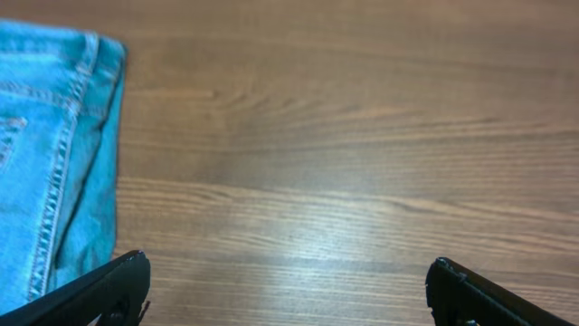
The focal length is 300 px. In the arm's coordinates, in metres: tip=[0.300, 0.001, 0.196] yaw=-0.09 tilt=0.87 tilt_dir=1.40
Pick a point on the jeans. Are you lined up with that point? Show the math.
Jeans: pixel (61, 63)
Going straight down, the gripper lands at: (269, 284)
Gap right in the picture ≈ -0.223 m
Gap up in the picture ≈ 0.206 m
Picture right, in the arm's axes = (cos(yaw), sin(yaw)) = (cos(-0.09), sin(-0.09)) = (0.996, -0.090)
Picture up, in the arm's axes = (-sin(yaw), cos(yaw)) = (0.090, 0.996)
Move = gap right × picture right + gap up × picture up = -0.223 × (0.996, -0.090) + 0.206 × (0.090, 0.996) = (-0.204, 0.225) m
Target = tip + move = (0.300, 0.001) + (-0.204, 0.225) = (0.096, 0.226) m
Distance to move = √((-0.204)² + 0.225²) = 0.304 m
Lined up (within 0.02 m)? 0.304 ≥ 0.02, so no
